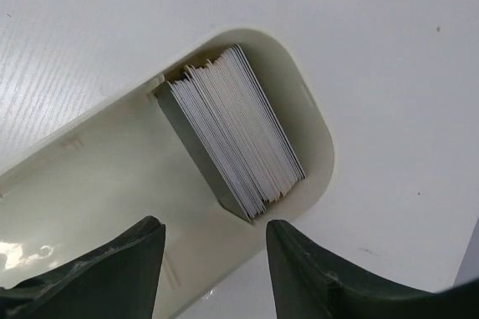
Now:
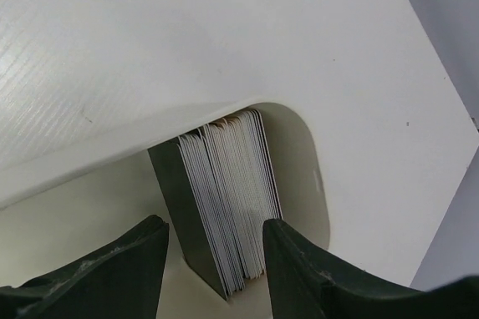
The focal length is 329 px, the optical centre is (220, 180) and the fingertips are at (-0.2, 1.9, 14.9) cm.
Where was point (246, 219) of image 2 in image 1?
[253, 150]
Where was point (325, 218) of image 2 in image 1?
[326, 132]
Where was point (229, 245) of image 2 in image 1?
[242, 174]
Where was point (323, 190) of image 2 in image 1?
[315, 103]
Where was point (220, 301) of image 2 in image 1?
[244, 225]
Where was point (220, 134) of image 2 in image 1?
[207, 75]
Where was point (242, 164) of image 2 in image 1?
[237, 100]
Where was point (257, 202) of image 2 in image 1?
[260, 131]
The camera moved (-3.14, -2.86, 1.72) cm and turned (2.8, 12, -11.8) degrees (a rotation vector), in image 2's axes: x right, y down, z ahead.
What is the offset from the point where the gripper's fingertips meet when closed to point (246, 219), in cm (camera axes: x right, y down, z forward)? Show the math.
Match in image 1: (253, 150)
Lens distortion: small
Without the rotation = (253, 150) rotated by (-2.8, -12, 11.8) degrees = (188, 166)
Parallax in x = 188 - 246 = -58 px
Pixels from centre = 188 - 220 = -32 px
Depth = (focal length * move right - pixels from centre * move ahead) / parallax = (329 * (-3.14) - (-32) * 1.72) / (-58) = (-1033.06 - (-55.04)) / (-58) = -978.02 / (-58) = 16.9 cm
Right of the camera = (x - centre x) * depth / focal length = (246 - 220) * 16.9 / 329 = 1.3 cm
Down from the camera = (y - centre y) * depth / focal length = (219 - 180) * 16.9 / 329 = 2.0 cm
Offset = (right, down, depth) - fingertips = (1.3, 2.0, 16.9) - (-0.2, 1.9, 14.9) = (1.5, 0.1, 2.0) cm
Would closing now pinch that exact spot? maybe
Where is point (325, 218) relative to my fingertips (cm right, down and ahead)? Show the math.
Match in image 1: (326, 132)
Lens distortion: small
Without the rotation = (326, 132) rotated by (-2.8, -12, 11.8) degrees = (259, 165)
Parallax in x = 259 - 325 = -66 px
Pixels from centre = 259 - 220 = 39 px
Depth = (focal length * move right - pixels from centre * move ahead) / parallax = (329 * (-3.14) - 39 * 1.72) / (-66) = (-1033.06 - 67.08) / (-66) = -1100.14 / (-66) = 16.7 cm
Right of the camera = (x - centre x) * depth / focal length = (325 - 220) * 16.7 / 329 = 5.3 cm
Down from the camera = (y - centre y) * depth / focal length = (218 - 180) * 16.7 / 329 = 1.9 cm
Offset = (right, down, depth) - fingertips = (5.3, 1.9, 16.7) - (-0.2, 1.9, 14.9) = (5.5, 0.0, 1.8) cm
Would closing now pinch that exact spot? no
